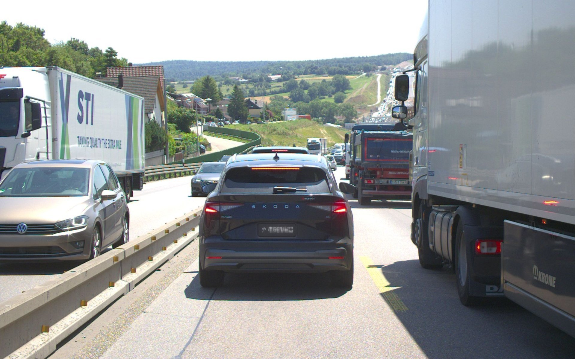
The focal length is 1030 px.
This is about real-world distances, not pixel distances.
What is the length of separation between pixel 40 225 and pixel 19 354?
7.87 meters

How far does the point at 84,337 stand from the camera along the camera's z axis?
890 cm

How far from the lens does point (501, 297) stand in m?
9.69

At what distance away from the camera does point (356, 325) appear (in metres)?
9.66

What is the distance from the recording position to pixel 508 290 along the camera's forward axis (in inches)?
382

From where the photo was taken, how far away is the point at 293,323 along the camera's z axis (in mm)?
9716

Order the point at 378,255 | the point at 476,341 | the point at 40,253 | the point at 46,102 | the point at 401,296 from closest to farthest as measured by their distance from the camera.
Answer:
the point at 476,341, the point at 401,296, the point at 40,253, the point at 378,255, the point at 46,102

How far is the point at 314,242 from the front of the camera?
11.2m

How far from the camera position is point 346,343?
8763 mm

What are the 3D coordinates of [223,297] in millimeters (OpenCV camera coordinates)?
(-691, 1350, 11434)

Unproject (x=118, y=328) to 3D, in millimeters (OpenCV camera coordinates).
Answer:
(-1548, 1399, 9500)

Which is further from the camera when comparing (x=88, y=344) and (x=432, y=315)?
(x=432, y=315)

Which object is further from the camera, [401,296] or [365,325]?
[401,296]

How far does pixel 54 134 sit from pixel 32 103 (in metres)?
1.69

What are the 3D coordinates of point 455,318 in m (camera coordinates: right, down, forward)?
(1.67, 1.40, 10.09)

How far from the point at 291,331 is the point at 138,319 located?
5.59 ft

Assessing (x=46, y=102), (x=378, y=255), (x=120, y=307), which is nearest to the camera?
(x=120, y=307)

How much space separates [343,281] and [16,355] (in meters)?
5.06

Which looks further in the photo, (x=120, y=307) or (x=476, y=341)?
(x=120, y=307)

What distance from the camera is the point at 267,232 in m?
11.1

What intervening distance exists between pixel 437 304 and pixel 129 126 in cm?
2514

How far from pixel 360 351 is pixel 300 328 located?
1176 mm

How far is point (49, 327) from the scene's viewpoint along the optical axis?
8.16m
